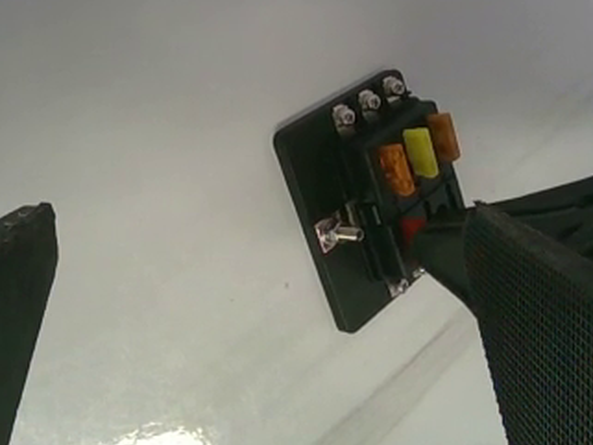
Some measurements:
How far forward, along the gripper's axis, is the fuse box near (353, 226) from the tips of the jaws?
2.5 inches ahead.
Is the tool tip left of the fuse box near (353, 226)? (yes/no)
Yes
